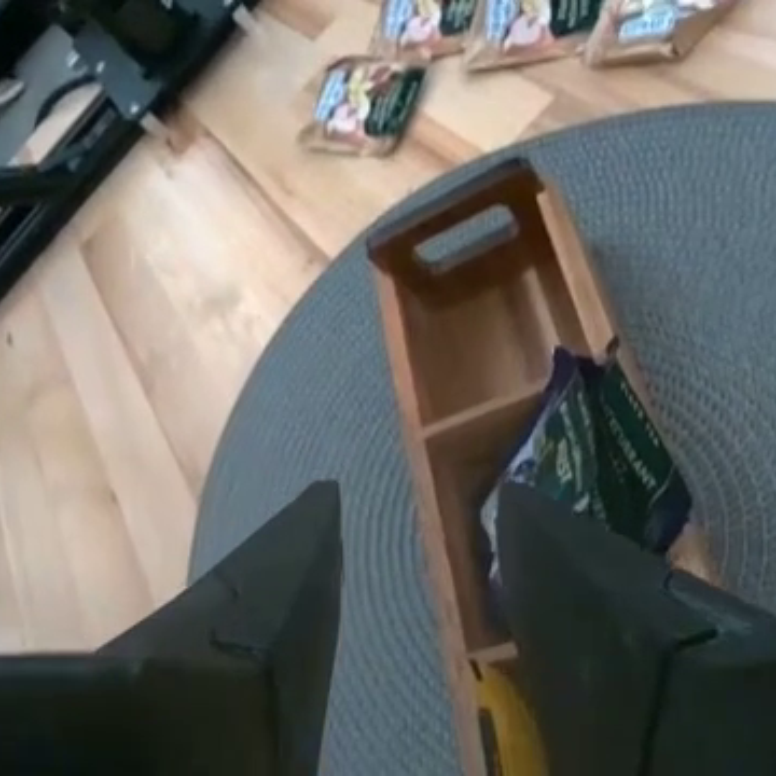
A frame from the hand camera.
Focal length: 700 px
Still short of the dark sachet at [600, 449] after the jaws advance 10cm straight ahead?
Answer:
no
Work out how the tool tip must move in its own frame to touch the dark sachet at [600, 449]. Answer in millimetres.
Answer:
It's 57mm right, 28mm down and 82mm forward in the gripper's frame.
